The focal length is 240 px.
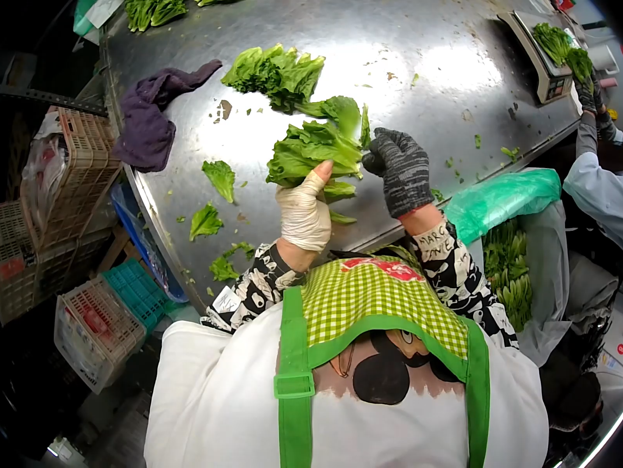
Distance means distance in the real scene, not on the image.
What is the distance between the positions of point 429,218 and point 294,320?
0.207 meters

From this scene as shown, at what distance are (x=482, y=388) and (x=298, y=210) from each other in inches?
10.59

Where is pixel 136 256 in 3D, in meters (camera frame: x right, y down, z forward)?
(-1.093, 0.138, 1.195)

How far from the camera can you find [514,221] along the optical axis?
1.629 ft

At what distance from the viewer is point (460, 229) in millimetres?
362

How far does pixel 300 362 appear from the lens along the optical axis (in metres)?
0.175

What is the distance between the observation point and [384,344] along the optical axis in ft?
0.629

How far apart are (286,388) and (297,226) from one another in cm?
18.2

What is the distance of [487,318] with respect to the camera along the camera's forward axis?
24.2 centimetres

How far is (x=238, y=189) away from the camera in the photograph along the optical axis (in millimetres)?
450

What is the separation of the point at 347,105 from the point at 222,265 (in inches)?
15.80

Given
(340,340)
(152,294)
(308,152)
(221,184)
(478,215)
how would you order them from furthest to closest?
(152,294) → (221,184) → (478,215) → (308,152) → (340,340)

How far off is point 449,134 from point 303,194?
1.252 ft

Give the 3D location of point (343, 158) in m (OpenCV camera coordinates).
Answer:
(0.040, -0.094, 0.286)

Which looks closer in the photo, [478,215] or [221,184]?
[478,215]

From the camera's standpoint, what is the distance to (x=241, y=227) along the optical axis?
462 mm

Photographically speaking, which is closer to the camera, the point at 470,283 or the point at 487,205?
the point at 470,283

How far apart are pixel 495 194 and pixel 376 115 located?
0.939 ft

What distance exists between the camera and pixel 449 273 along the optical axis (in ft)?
0.936

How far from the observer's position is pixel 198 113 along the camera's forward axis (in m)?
0.411

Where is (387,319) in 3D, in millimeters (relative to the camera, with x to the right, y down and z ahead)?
(61, 68, 176)

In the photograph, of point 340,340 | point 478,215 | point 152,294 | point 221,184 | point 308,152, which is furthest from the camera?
point 152,294
